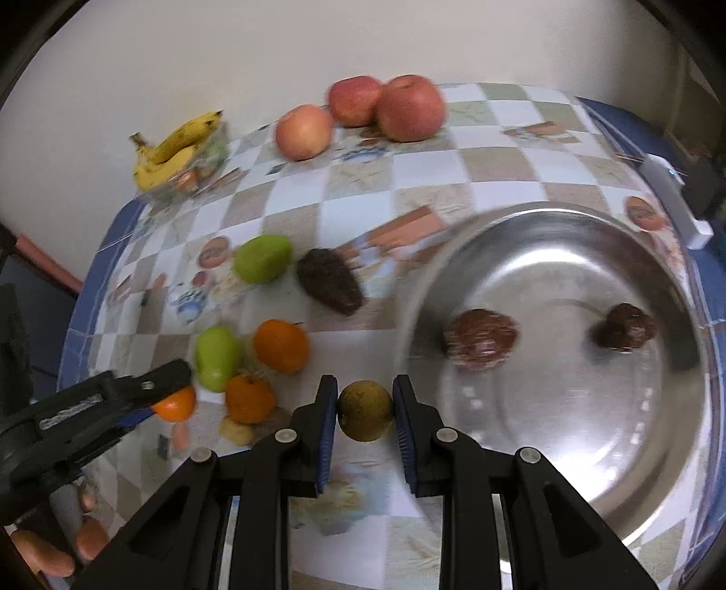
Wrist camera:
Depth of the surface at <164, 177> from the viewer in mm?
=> 316
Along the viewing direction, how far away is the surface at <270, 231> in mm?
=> 250
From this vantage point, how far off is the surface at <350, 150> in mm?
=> 276
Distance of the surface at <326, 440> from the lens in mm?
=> 82
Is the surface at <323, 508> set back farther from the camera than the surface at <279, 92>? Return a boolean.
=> false
